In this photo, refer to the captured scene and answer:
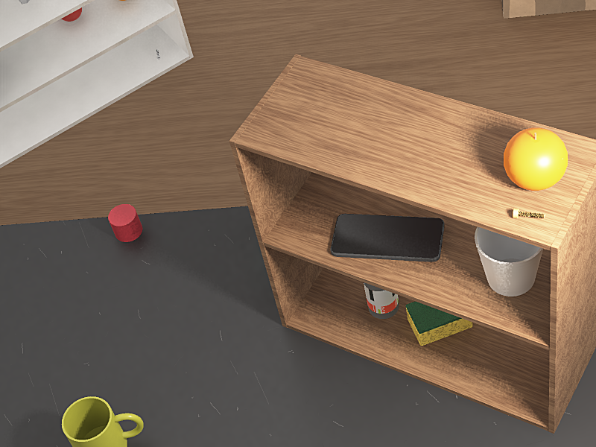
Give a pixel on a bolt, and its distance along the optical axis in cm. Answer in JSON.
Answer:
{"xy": [524, 214], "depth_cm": 142.9}

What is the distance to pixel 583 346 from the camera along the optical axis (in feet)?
5.655

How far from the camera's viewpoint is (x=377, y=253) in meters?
1.695

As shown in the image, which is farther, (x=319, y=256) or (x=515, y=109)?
(x=515, y=109)

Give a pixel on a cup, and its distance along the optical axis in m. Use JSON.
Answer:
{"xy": [507, 273], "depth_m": 1.568}

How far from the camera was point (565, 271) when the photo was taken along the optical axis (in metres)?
1.472

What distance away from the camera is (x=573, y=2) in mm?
3358

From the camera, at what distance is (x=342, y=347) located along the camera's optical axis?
6.145ft

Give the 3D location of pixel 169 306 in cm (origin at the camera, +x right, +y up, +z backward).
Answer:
(-21.2, -13.7, -198.3)

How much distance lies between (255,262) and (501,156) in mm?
625

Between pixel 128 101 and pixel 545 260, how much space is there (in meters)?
2.005

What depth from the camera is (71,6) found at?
3.169 meters

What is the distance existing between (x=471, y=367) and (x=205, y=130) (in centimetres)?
166.0

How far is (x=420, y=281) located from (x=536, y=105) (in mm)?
1638

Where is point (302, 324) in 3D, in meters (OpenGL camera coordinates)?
(0.007, -0.160, -1.910)

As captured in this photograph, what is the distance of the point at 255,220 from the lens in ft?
5.624

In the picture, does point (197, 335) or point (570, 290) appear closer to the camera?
point (570, 290)

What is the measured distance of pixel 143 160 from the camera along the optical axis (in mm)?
3279

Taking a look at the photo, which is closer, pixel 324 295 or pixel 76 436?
pixel 76 436
